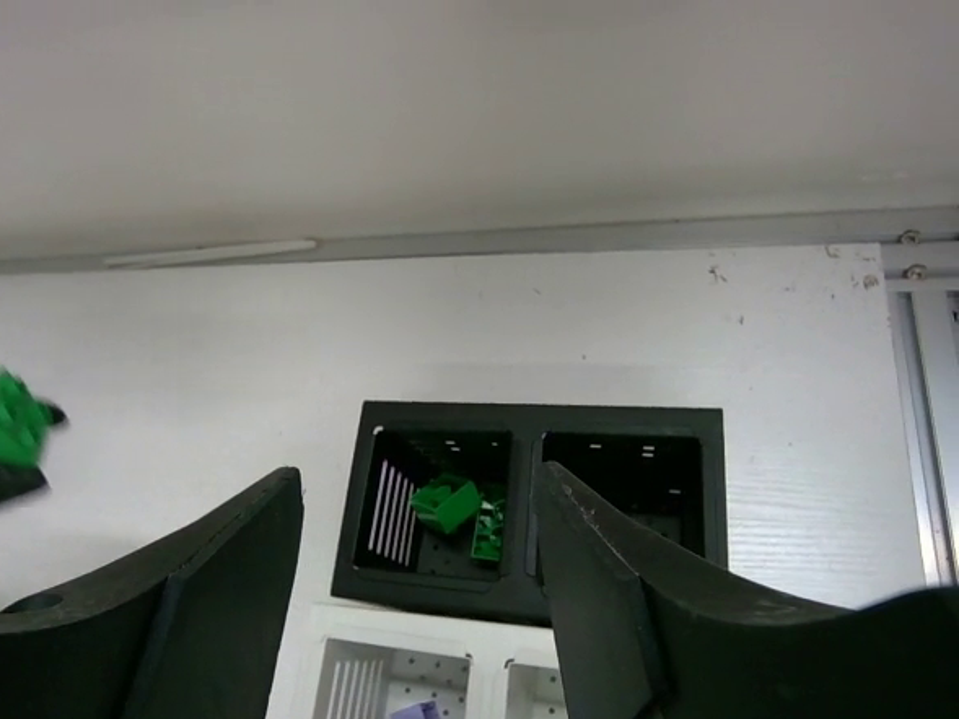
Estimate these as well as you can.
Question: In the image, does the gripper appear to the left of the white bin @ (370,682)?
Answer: no

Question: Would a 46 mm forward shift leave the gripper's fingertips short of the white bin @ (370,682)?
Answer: no

